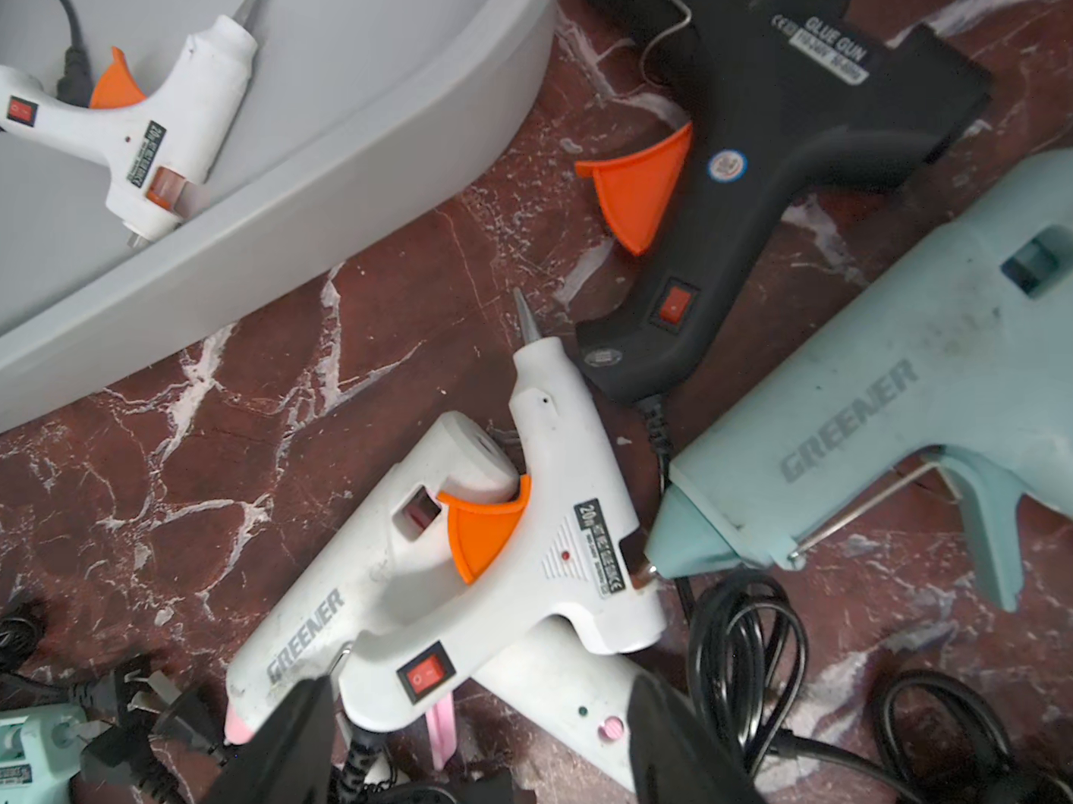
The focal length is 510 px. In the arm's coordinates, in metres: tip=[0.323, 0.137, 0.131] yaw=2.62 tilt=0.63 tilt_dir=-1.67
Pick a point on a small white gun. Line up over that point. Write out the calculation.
Small white gun: pixel (533, 565)
Where the gripper would land: (546, 604)
Gap right in the image ≈ -0.004 m
Gap up in the image ≈ 0.011 m
Image right, in the arm's axes = (cos(yaw), sin(yaw)) = (cos(2.62), sin(2.62)) = (-0.867, 0.498)
Image up, in the arm's axes = (-sin(yaw), cos(yaw)) = (-0.498, -0.867)
Move = gap right × image right + gap up × image up = -0.004 × (-0.867, 0.498) + 0.011 × (-0.498, -0.867) = (-0.002, -0.012) m
New position = tip + move = (0.323, 0.137) + (-0.002, -0.012) = (0.321, 0.125) m
Distance to move = √((-0.002)² + (-0.012)²) = 0.012 m
Lined up already (within 0.02 m)? 0.012 < 0.02, so yes
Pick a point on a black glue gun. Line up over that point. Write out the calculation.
Black glue gun: pixel (778, 124)
Where the gripper would land: (546, 604)
Gap right in the image ≈ 0.075 m
Gap up in the image ≈ 0.142 m
Image right, in the arm's axes = (cos(yaw), sin(yaw)) = (cos(2.62), sin(2.62)) = (-0.867, 0.498)
Image up, in the arm's axes = (-sin(yaw), cos(yaw)) = (-0.498, -0.867)
Move = gap right × image right + gap up × image up = 0.075 × (-0.867, 0.498) + 0.142 × (-0.498, -0.867) = (-0.136, -0.086) m
New position = tip + move = (0.323, 0.137) + (-0.136, -0.086) = (0.187, 0.051) m
Distance to move = √((-0.136)² + (-0.086)²) = 0.161 m
Lined up already (within 0.02 m)? 0.161 ≥ 0.02, so no
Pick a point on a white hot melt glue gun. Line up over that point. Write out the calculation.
White hot melt glue gun: pixel (130, 133)
Where the gripper would land: (546, 604)
Gap right in the image ≈ -0.197 m
Gap up in the image ≈ 0.188 m
Image right, in the arm's axes = (cos(yaw), sin(yaw)) = (cos(2.62), sin(2.62)) = (-0.867, 0.498)
Image up, in the arm's axes = (-sin(yaw), cos(yaw)) = (-0.498, -0.867)
Move = gap right × image right + gap up × image up = -0.197 × (-0.867, 0.498) + 0.188 × (-0.498, -0.867) = (0.077, -0.261) m
New position = tip + move = (0.323, 0.137) + (0.077, -0.261) = (0.400, -0.124) m
Distance to move = √(0.077² + (-0.261)²) = 0.272 m
Lined up already (within 0.02 m)? 0.272 ≥ 0.02, so no
